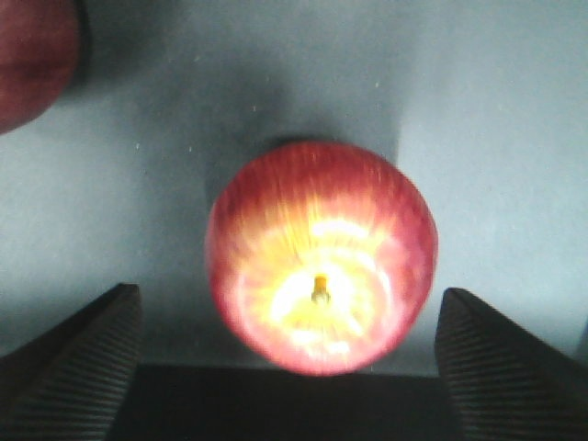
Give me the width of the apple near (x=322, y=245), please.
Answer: About 0.074 m
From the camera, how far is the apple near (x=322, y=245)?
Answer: About 0.131 m
